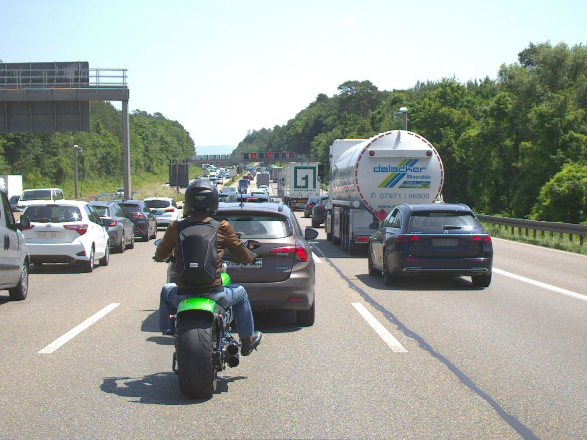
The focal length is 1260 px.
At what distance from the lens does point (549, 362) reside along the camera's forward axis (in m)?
12.0

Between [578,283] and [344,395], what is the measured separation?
14.4 meters

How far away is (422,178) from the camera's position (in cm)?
3292

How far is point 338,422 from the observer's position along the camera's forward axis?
28.3ft

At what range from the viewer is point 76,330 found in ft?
47.8

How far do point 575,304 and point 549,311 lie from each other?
1496mm

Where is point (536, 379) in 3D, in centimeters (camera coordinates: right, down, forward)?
(209, 136, 1080)

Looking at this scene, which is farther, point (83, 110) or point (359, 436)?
point (83, 110)

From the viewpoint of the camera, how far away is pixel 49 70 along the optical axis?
2860 inches

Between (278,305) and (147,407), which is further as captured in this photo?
(278,305)

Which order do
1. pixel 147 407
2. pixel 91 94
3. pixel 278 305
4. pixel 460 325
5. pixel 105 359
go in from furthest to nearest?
pixel 91 94 > pixel 460 325 > pixel 278 305 > pixel 105 359 > pixel 147 407

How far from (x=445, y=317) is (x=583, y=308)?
2812mm

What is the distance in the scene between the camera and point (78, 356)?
39.7ft

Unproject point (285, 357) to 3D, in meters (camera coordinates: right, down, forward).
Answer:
(-0.08, 1.33, 12.18)

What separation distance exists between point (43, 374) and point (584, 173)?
226 feet

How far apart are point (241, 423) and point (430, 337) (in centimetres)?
581

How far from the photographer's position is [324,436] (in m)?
8.16

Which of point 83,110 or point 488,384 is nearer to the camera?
point 488,384

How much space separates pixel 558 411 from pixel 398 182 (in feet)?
78.6

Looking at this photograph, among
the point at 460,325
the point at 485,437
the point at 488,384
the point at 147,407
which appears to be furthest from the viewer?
the point at 460,325

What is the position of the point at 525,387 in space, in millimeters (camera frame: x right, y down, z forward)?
(1908, 1373, 10376)

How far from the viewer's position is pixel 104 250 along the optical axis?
26324mm

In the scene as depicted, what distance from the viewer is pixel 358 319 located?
52.6 ft
